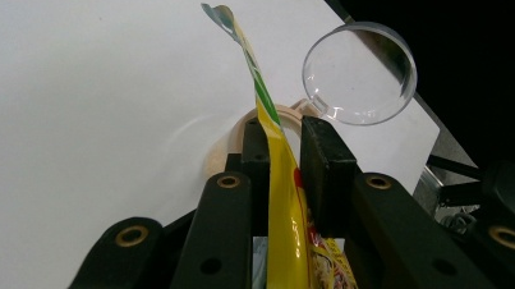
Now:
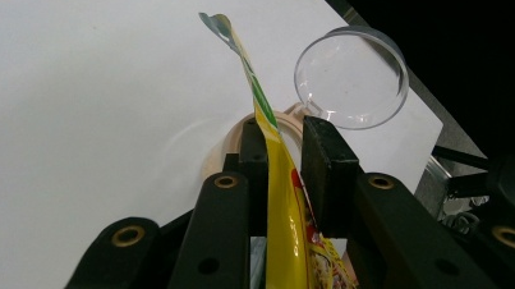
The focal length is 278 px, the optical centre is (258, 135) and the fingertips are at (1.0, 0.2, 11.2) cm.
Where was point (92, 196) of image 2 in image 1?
[92, 191]
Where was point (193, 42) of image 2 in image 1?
[197, 38]
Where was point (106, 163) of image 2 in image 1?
[107, 157]
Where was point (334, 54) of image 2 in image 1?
[341, 50]
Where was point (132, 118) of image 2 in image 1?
[133, 112]
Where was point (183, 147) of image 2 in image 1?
[185, 142]
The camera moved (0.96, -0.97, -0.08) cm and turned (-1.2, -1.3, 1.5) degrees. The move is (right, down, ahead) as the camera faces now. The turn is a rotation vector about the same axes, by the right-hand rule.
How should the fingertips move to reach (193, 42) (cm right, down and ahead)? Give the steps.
In image 1: (197, 38)
Lens distortion: small
Corrected for the turn = (197, 38) rotated by (1.2, 1.3, -1.5) degrees = (201, 33)
Shift in y = 33 - 42 = -9 px, too small to triangulate
Estimated depth ~ 32.6 cm
Right of the camera = (x - centre x) * depth / focal length = (193 - 258) * 32.6 / 278 = -7.6 cm
Down from the camera = (y - centre y) * depth / focal length = (42 - 135) * 32.6 / 278 = -10.9 cm
Offset = (right, down, depth) - fingertips = (-7.6, -10.9, 32.6) - (1.0, 0.2, 11.2) = (-8.6, -11.1, 21.4) cm
Between the fingers? no
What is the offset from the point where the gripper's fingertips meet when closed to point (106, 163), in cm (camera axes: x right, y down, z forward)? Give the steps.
In image 1: (107, 157)
Lens distortion: small
Corrected for the turn = (107, 157) rotated by (1.2, 1.3, -1.5) degrees = (116, 155)
Shift in x = 116 - 106 = 10 px
Pixels from centre = 116 - 258 = -142 px
Depth = (focal length * move right - pixels from centre * move ahead) / shift = (278 * 0.96 - (-142) * (-0.08)) / 10 = (266.88 - 11.36) / 10 = 255.52 / 10 = 25.6 cm
Right of the camera = (x - centre x) * depth / focal length = (106 - 258) * 25.6 / 278 = -14.0 cm
Down from the camera = (y - centre y) * depth / focal length = (163 - 135) * 25.6 / 278 = 2.6 cm
Offset = (right, down, depth) - fingertips = (-14.0, 2.6, 25.6) - (1.0, 0.2, 11.2) = (-15.0, 2.4, 14.4) cm
Between the fingers? no
